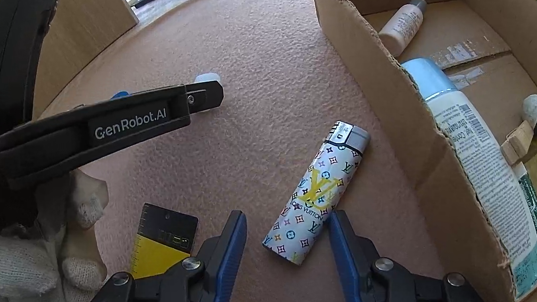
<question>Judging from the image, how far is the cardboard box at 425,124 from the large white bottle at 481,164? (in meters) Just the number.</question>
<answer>0.042</answer>
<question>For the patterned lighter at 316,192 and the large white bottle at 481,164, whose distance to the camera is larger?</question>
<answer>patterned lighter</answer>
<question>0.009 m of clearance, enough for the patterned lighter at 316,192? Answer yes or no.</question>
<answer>No.</answer>
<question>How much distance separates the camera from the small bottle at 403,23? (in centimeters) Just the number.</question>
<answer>13.7</answer>
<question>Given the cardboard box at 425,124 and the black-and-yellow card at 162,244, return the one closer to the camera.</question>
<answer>cardboard box</answer>
